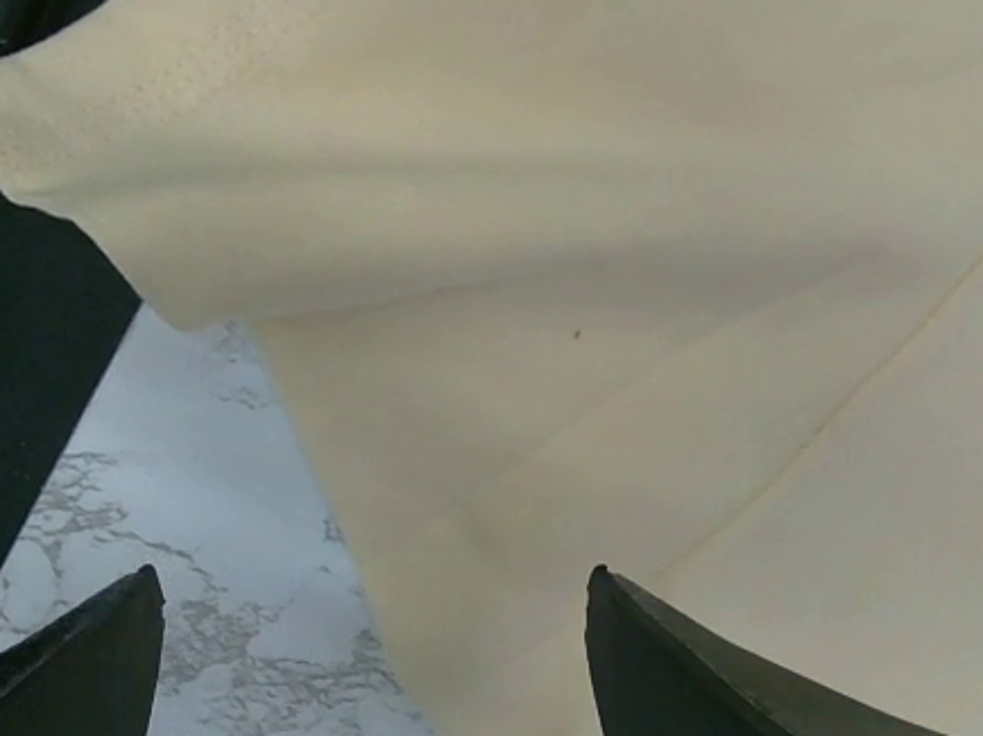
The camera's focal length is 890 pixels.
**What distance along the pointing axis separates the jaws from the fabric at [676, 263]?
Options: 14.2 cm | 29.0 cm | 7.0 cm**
7.0 cm

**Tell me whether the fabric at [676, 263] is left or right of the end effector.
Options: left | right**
right

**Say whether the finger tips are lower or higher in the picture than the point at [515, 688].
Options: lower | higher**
higher

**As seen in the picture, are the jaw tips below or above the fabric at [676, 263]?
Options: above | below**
below

